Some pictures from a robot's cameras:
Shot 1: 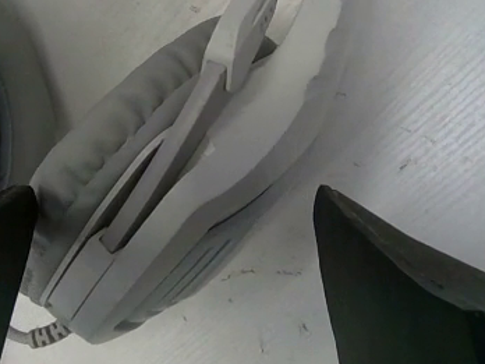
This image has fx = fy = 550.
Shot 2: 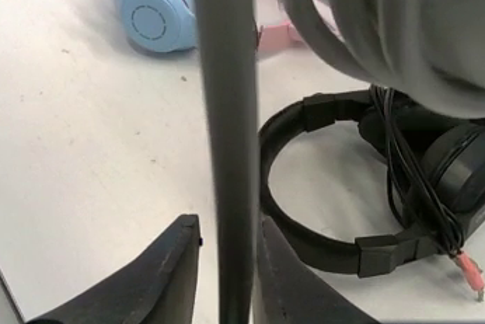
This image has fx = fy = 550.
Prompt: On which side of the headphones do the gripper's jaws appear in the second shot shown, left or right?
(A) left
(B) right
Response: A

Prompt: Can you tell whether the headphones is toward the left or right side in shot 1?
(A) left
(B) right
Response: A

